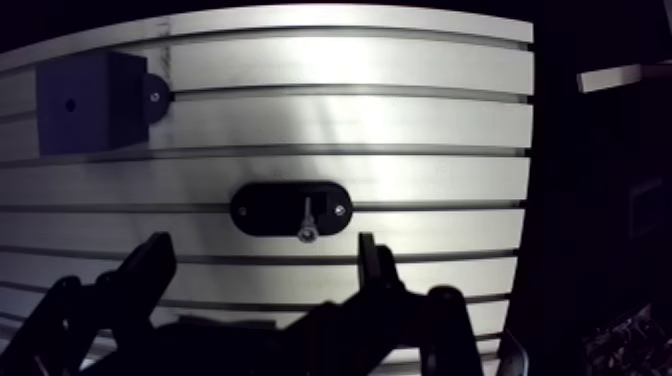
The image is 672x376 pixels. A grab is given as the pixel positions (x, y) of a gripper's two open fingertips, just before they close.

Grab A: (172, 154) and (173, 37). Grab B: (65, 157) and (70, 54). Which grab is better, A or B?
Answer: B

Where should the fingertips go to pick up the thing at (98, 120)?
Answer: [[100, 49], [104, 158]]

